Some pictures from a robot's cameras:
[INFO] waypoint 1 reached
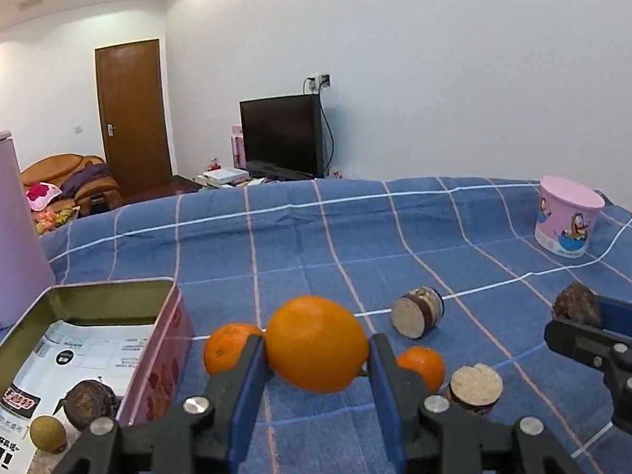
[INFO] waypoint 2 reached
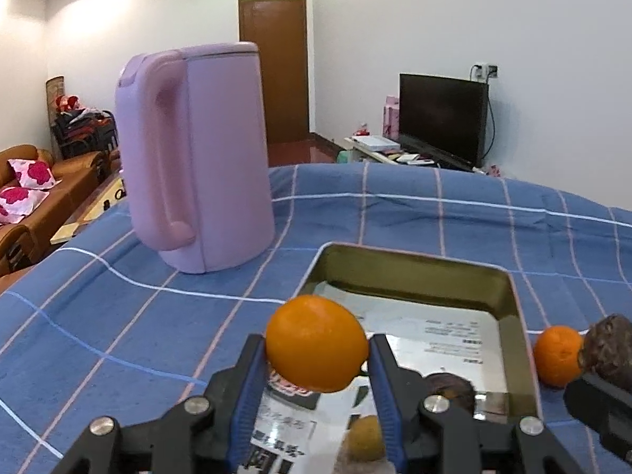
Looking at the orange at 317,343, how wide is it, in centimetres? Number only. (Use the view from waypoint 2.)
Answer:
3.6
